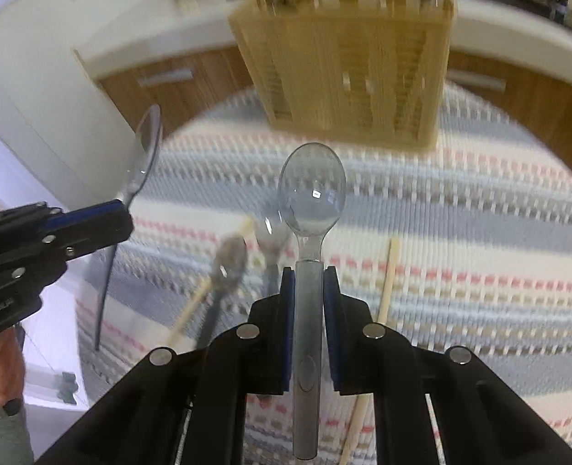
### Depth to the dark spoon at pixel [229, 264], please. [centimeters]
24.9 centimeters.

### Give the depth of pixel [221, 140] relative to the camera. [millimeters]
About 325 millimeters.

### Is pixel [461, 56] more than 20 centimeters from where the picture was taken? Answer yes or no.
Yes.

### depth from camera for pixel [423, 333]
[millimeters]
181 millimeters.

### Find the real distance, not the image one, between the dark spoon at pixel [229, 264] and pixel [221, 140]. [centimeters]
Just about 16.3 centimeters.

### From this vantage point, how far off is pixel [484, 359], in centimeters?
Estimated at 15.7 centimeters.

